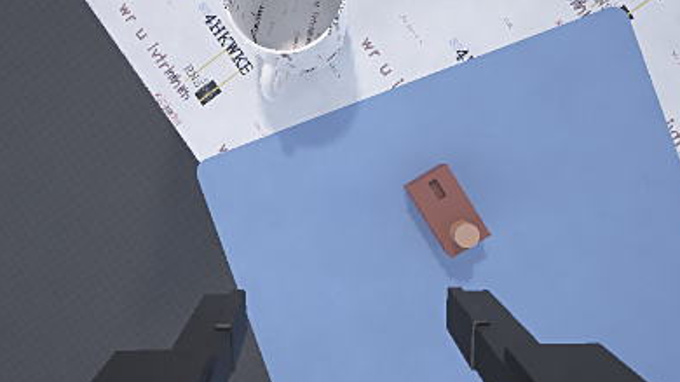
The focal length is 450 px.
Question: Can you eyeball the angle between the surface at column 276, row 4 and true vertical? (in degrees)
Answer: 89

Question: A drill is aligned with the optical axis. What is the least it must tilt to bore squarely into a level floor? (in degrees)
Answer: 4

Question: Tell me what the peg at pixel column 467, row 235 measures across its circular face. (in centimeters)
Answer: 1.9

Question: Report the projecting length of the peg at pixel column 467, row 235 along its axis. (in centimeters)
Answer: 2.0

